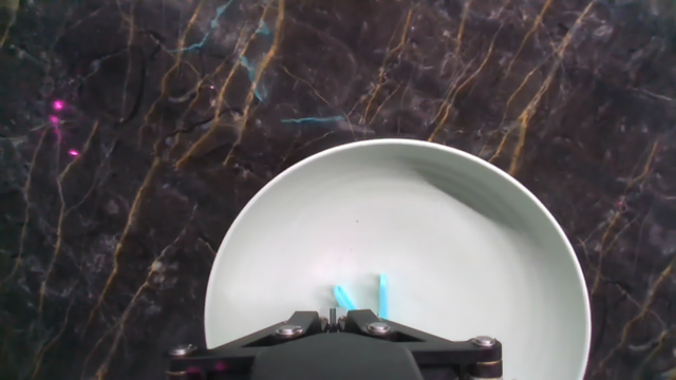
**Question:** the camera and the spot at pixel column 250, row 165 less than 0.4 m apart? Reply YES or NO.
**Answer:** YES

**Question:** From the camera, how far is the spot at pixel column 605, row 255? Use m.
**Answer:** 0.261 m

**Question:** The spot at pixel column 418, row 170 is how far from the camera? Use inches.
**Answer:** 9.9 in

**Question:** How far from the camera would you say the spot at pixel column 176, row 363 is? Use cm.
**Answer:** 11.2 cm

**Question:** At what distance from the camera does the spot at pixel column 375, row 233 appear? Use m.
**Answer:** 0.266 m

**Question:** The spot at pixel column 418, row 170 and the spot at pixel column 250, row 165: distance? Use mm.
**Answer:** 94 mm

